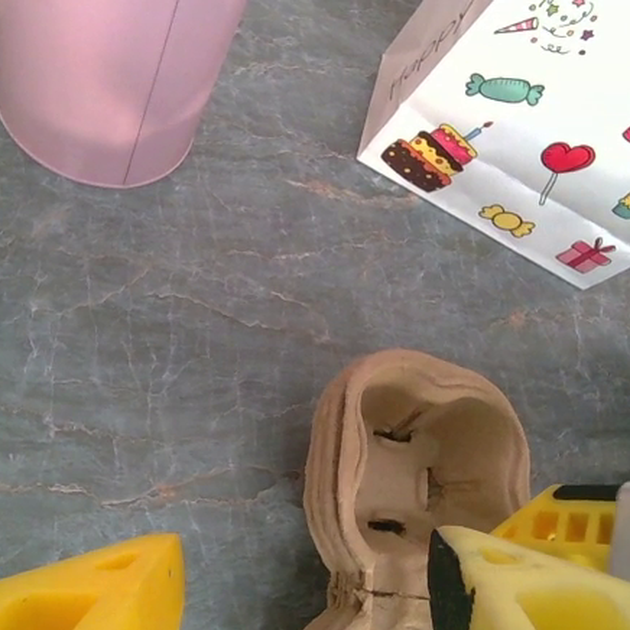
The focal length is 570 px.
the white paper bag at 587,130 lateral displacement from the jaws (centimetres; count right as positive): +16
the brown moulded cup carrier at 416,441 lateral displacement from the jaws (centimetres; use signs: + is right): +6
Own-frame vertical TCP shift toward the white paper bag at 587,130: up
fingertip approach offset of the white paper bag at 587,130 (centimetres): 27
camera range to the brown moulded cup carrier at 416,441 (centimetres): 30
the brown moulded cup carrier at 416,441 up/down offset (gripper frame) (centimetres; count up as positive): -10
